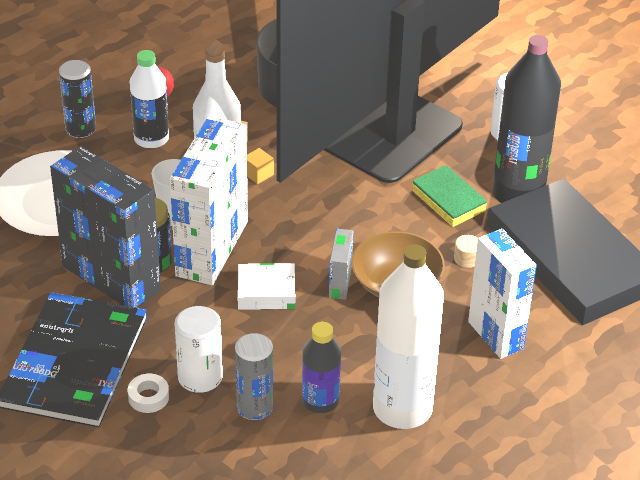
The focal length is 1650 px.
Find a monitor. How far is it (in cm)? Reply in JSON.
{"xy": [362, 73], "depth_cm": 267.5}
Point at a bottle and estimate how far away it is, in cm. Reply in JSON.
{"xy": [407, 342], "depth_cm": 225.5}
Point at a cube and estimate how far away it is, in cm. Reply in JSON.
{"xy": [259, 166], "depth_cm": 274.0}
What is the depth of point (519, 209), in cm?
266.7
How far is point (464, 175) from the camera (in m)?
2.788
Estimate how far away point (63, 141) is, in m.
2.835
